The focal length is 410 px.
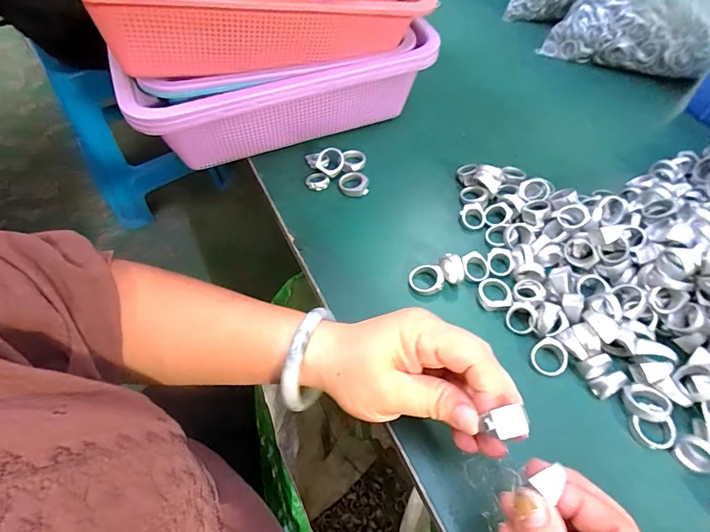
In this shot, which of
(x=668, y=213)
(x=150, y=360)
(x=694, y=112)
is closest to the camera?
(x=150, y=360)

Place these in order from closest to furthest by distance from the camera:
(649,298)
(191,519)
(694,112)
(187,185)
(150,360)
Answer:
(191,519) → (150,360) → (649,298) → (694,112) → (187,185)

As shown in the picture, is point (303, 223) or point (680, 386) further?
point (303, 223)

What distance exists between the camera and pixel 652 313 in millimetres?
307

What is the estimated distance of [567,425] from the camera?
291 mm

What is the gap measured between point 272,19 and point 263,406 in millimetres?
351

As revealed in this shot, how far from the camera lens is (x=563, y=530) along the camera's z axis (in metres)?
0.180

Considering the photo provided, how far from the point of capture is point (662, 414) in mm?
269

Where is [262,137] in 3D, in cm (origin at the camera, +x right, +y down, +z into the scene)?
(-9.2, -12.7, 40.3)

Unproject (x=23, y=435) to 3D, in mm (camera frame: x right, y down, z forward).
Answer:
(-141, 72, 173)

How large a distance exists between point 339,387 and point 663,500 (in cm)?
22.0

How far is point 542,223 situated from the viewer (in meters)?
0.370

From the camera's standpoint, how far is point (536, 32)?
0.596m

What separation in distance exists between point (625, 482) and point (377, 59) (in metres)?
0.390

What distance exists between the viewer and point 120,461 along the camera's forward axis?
0.196m

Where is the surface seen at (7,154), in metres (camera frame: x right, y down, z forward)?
(-1.231, -0.396, 1.444)

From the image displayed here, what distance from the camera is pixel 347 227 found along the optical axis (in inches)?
14.99

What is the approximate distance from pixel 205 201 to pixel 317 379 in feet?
3.937

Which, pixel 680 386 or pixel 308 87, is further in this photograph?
pixel 308 87

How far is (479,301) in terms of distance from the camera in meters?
0.332

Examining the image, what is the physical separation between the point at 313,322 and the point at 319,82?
0.728 feet

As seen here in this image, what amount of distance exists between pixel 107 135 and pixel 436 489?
1.229 meters

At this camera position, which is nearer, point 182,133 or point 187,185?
point 182,133
